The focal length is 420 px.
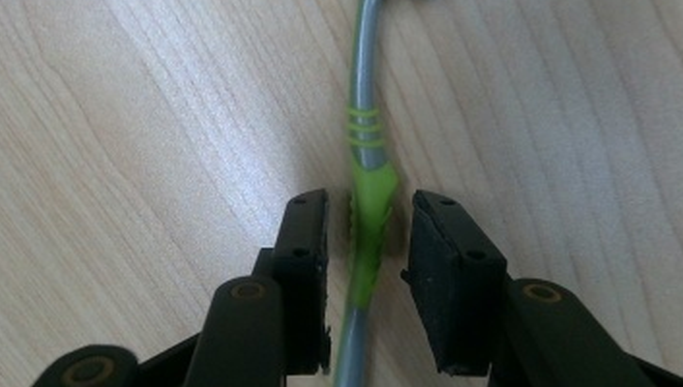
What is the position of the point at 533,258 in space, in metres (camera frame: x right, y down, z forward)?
(0.052, 0.018, 0.115)

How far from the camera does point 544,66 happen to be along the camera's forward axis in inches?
4.05

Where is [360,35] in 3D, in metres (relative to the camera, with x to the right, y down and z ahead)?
(0.004, -0.036, 0.097)

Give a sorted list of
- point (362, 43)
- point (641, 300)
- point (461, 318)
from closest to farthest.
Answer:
point (461, 318) → point (362, 43) → point (641, 300)

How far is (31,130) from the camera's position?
0.110 meters

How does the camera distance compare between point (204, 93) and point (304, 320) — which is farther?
point (204, 93)

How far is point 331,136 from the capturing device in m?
0.109

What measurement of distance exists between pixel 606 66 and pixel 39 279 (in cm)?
16.4

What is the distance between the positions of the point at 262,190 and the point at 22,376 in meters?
0.103

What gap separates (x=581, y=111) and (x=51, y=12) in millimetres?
133

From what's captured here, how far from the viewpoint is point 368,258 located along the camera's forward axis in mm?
101

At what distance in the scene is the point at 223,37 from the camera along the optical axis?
10.3cm

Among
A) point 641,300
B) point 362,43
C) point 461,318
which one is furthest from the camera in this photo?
point 641,300

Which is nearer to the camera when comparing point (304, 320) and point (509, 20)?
point (304, 320)

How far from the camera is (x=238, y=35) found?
0.103 metres

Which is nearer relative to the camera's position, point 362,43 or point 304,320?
point 304,320

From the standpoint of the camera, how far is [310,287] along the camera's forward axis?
0.071 meters

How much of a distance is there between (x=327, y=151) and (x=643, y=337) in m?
0.104

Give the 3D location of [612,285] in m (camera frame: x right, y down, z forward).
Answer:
(0.075, 0.025, 0.117)

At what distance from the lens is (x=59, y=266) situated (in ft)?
0.392

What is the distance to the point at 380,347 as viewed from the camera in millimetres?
124
